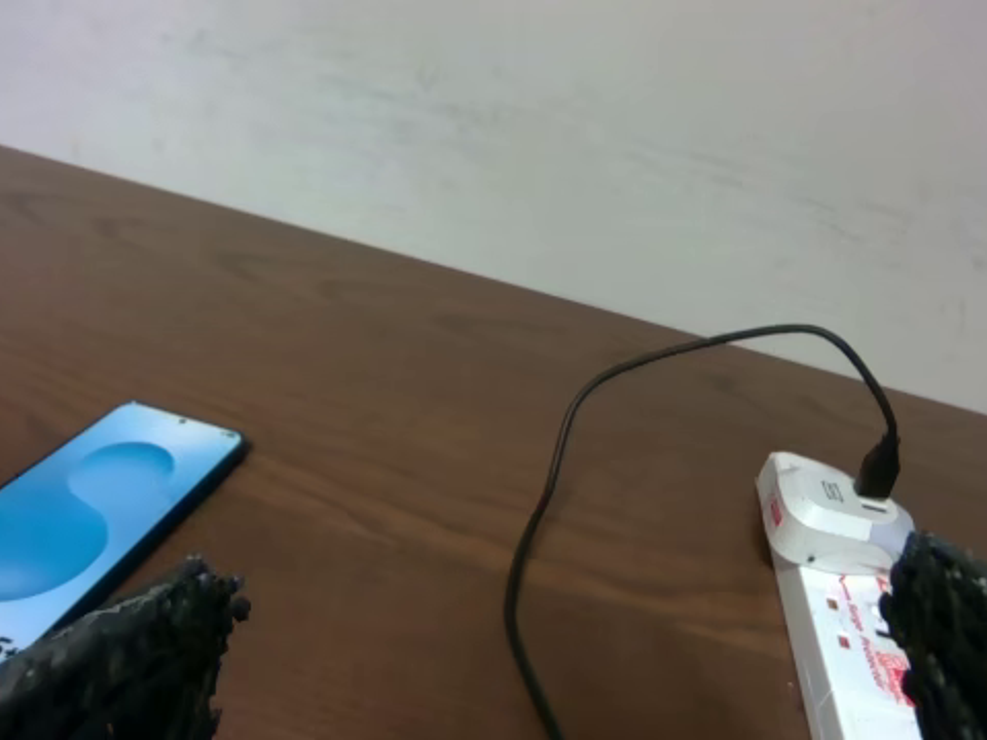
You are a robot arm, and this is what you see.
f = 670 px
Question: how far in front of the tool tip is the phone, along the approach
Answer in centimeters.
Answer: 13.7

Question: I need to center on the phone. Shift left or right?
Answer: left

